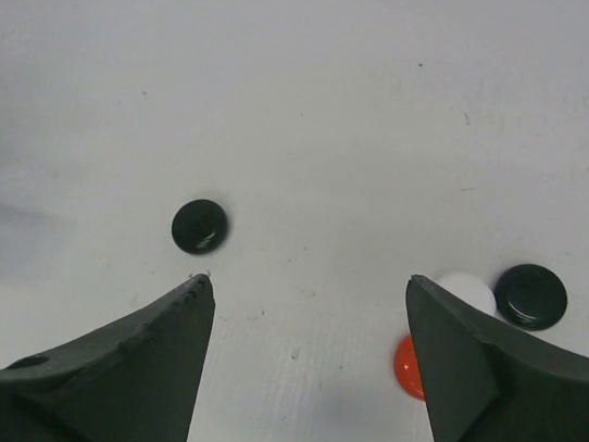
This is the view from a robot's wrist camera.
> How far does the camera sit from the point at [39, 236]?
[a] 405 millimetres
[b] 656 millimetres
a
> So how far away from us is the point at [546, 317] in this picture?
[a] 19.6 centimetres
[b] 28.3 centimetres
b
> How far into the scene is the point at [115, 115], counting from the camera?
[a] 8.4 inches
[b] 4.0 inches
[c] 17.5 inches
c
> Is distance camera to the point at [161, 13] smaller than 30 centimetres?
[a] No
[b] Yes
a
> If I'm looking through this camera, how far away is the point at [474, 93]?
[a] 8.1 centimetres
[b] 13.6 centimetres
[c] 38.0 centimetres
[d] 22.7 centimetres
c
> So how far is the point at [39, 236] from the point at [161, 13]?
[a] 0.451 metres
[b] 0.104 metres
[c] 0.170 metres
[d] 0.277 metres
d
